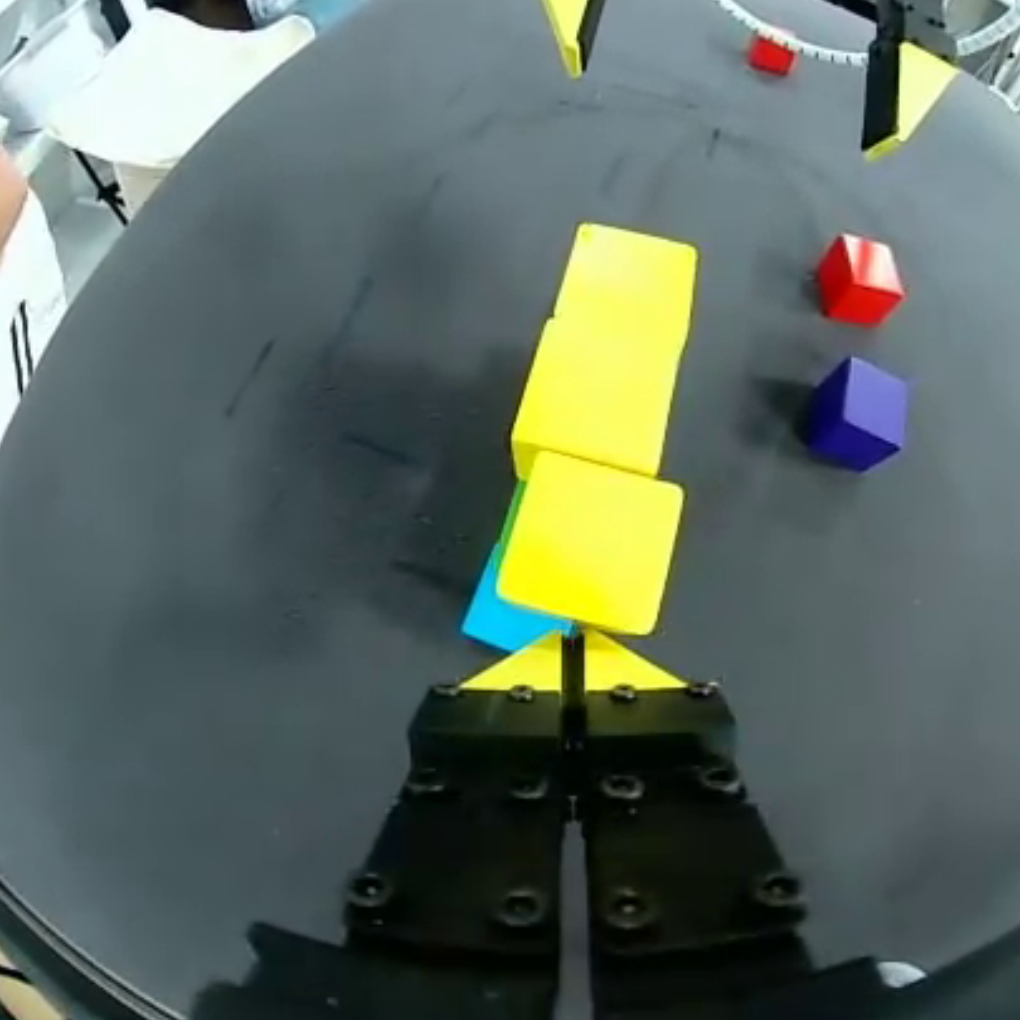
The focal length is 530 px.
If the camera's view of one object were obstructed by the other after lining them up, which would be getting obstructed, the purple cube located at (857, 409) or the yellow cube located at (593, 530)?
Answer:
The purple cube
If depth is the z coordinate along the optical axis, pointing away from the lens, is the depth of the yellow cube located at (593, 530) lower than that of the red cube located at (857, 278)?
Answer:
Yes
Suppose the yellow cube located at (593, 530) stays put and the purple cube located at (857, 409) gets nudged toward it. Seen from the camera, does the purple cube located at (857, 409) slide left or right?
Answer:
Left
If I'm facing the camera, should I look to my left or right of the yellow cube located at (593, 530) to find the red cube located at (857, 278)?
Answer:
Left
